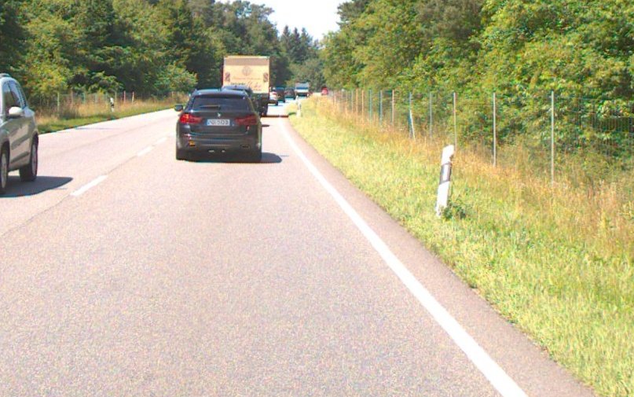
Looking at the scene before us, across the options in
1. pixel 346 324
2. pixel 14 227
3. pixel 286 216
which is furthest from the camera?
pixel 286 216

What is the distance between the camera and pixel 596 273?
33.4ft

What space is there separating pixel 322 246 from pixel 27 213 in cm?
430

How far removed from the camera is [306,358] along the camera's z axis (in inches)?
293

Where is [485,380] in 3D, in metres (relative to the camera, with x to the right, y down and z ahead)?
(0.90, 0.92, 6.97)

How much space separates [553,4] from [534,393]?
79.9 ft

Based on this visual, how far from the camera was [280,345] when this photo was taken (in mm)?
7730

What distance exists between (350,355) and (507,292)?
91.7 inches

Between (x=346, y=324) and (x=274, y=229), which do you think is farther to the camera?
(x=274, y=229)

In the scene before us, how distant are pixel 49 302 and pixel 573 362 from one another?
3.84 m

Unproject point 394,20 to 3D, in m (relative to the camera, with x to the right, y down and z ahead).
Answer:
(4.03, -8.77, 65.31)

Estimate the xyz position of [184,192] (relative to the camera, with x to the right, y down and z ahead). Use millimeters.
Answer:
(-1977, -94, 18865)

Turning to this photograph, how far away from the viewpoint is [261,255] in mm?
11887

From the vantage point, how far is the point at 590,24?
1097 inches

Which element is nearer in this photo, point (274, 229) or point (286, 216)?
point (274, 229)

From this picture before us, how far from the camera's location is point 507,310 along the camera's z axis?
358 inches

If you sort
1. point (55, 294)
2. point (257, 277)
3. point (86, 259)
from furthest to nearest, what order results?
point (86, 259)
point (257, 277)
point (55, 294)

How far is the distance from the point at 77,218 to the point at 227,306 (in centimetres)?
608

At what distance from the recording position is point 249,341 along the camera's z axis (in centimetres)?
788

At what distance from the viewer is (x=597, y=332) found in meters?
7.62

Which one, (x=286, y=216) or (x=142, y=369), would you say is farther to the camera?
(x=286, y=216)

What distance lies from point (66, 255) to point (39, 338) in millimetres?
3871

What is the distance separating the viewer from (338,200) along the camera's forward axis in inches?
704
